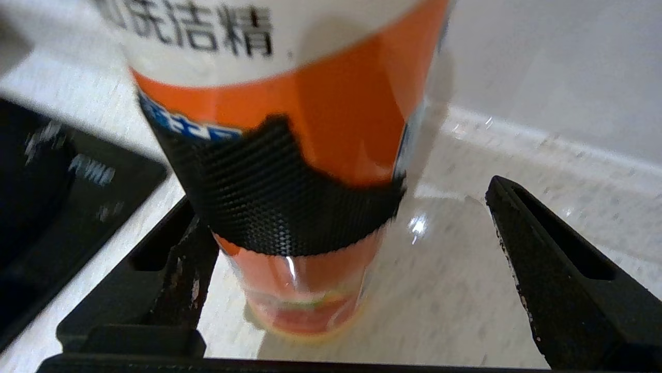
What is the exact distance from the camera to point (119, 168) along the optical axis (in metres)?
0.197

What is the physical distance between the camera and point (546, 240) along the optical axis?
95 millimetres

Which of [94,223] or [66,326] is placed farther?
[94,223]

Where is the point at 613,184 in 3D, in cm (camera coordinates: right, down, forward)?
(13.3, -0.3, 15.6)

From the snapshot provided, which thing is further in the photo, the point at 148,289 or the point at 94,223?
the point at 94,223

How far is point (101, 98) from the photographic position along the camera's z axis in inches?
9.32

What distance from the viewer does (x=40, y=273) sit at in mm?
161

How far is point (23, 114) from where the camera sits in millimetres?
222

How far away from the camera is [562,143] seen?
0.159m

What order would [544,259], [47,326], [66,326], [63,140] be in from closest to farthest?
[66,326], [544,259], [47,326], [63,140]

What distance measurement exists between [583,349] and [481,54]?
126 mm

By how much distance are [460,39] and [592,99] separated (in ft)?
0.206

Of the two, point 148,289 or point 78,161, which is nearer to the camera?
point 148,289

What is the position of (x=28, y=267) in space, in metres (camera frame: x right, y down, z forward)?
(-0.147, 0.037, 0.162)

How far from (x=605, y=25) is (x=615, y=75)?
0.87 inches

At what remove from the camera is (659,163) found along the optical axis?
149 mm

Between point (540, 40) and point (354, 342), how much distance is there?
0.149 metres

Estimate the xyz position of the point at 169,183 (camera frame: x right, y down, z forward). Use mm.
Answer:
(-93, -4, 194)

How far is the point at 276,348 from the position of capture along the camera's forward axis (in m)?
0.144

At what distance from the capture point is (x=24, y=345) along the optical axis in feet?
0.471

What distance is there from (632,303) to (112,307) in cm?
11.6

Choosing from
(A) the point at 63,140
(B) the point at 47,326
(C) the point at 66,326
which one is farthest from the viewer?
(A) the point at 63,140

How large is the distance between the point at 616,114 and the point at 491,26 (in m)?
0.066
